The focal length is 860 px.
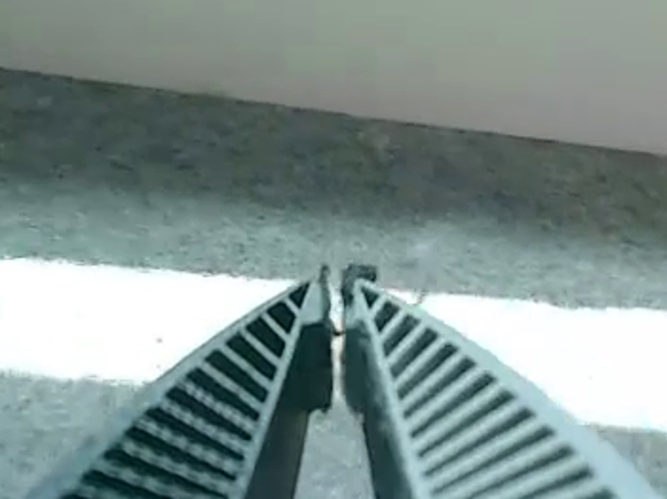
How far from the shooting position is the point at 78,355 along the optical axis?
0.313 meters

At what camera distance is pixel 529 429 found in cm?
9.7

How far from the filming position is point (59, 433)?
0.944ft

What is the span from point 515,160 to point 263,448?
0.415m

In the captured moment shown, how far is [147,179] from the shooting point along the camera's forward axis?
40.2 cm

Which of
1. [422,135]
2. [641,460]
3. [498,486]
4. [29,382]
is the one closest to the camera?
[498,486]

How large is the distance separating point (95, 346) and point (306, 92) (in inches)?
8.48

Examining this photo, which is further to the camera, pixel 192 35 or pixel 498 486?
pixel 192 35

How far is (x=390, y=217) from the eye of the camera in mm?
420

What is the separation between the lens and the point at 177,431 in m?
0.101

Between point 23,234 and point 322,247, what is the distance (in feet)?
0.411

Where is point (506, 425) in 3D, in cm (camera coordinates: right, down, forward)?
(2.0, 2.0, 9.8)

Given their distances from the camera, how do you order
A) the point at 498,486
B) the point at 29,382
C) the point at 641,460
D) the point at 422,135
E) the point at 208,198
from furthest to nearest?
the point at 422,135, the point at 208,198, the point at 641,460, the point at 29,382, the point at 498,486

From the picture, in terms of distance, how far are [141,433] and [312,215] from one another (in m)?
0.310

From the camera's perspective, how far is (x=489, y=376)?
0.345 feet

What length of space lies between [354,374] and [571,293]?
1.007ft

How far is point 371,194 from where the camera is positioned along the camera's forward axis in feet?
1.421

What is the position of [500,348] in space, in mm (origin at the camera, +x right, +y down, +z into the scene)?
(71, 42, 364)

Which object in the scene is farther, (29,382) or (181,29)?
(181,29)

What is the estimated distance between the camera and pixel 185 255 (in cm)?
36.7

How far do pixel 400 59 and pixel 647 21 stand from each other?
0.143m

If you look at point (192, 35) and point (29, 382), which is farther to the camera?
point (192, 35)

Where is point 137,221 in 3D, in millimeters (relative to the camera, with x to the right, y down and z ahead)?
(-85, -13, 378)
